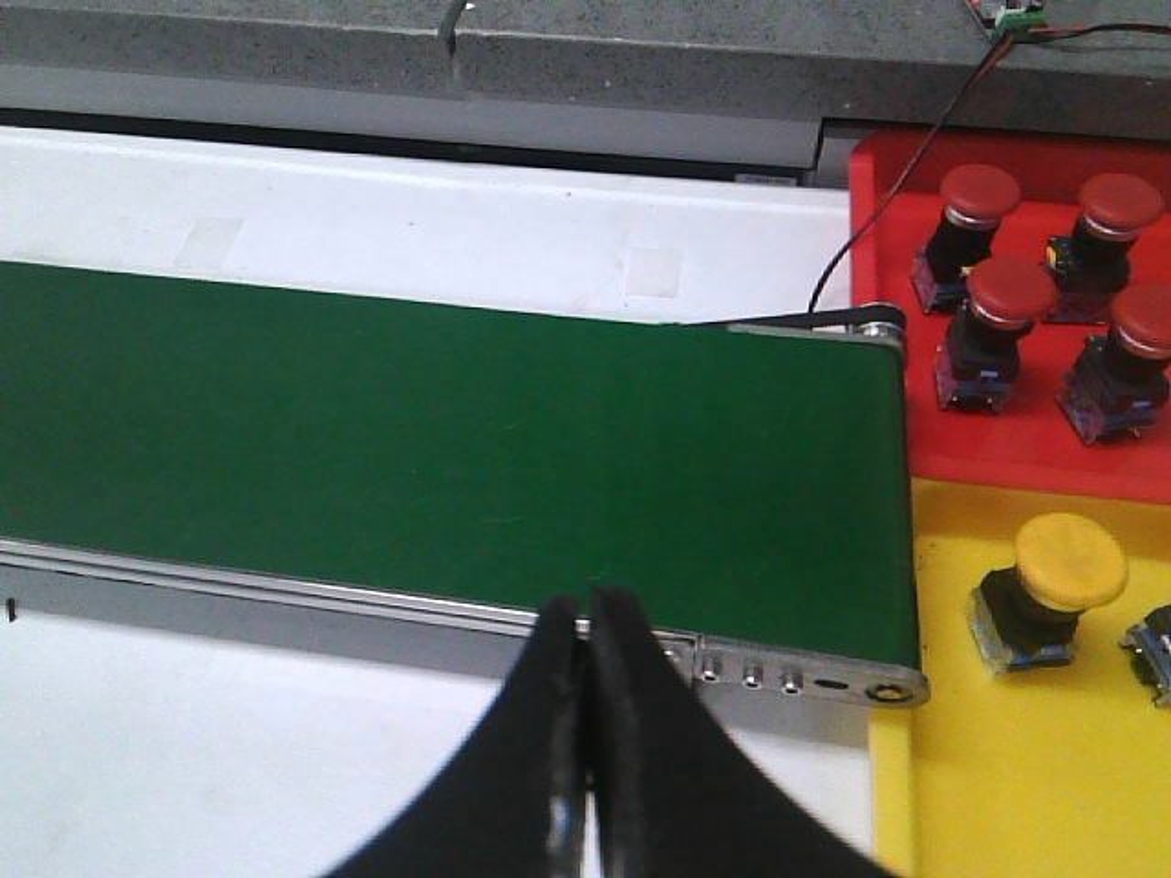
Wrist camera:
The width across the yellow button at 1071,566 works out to 3.6 cm.
